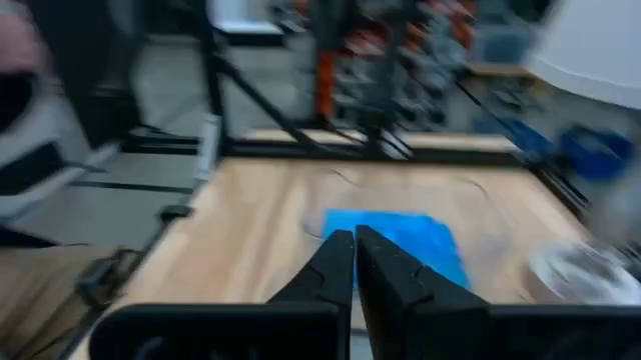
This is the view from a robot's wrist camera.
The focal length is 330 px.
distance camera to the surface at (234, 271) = 47.9 centimeters
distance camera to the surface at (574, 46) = 29.7 centimeters
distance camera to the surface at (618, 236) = 36.5 centimeters
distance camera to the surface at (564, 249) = 46.2 centimeters
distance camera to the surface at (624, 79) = 25.6 centimeters
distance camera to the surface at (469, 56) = 197.6 centimeters
